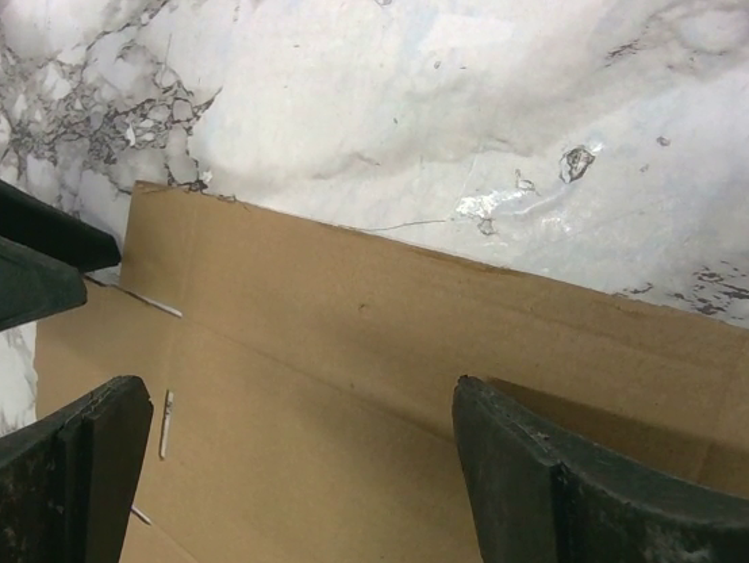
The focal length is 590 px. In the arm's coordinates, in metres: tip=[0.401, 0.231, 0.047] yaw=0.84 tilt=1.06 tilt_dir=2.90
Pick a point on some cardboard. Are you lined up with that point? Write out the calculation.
Cardboard: pixel (306, 540)
Going straight down, the gripper lands at: (371, 379)
Error right in the picture ≈ -0.029 m
Error up in the picture ≈ -0.055 m
Picture right, in the arm's axes = (cos(yaw), sin(yaw)) = (cos(0.84), sin(0.84)) = (0.667, 0.745)
Picture up, in the arm's axes = (-sin(yaw), cos(yaw)) = (-0.745, 0.667)
Move = error right × picture right + error up × picture up = -0.029 × (0.667, 0.745) + (-0.055) × (-0.745, 0.667) = (0.022, -0.058) m
New position = tip + move = (0.401, 0.231) + (0.022, -0.058) = (0.423, 0.173) m
Length of the move = √(0.022² + (-0.058)²) = 0.062 m
Lined up (within 0.02 m)? 0.062 ≥ 0.02, so no
